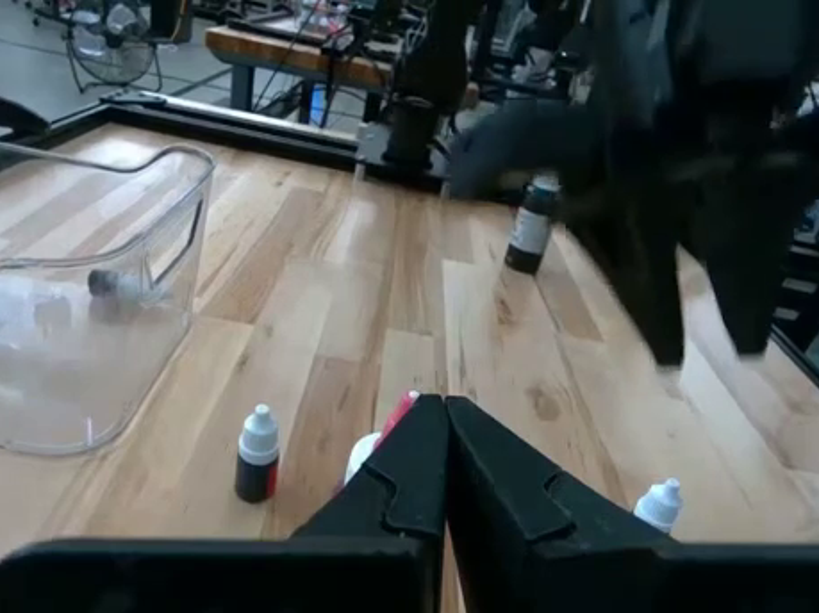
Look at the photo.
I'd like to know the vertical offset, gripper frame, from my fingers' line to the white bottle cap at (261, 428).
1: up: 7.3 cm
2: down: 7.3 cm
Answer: 2: down: 7.3 cm
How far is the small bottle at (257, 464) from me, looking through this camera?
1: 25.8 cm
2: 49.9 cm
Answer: 1: 25.8 cm
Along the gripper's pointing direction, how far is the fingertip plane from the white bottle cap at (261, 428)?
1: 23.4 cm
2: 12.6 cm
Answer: 2: 12.6 cm
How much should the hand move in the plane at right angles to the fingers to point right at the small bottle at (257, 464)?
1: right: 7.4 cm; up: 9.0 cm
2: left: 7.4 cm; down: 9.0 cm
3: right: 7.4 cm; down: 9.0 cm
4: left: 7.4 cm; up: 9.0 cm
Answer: 2: left: 7.4 cm; down: 9.0 cm
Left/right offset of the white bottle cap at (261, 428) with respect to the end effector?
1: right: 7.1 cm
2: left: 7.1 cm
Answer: 2: left: 7.1 cm
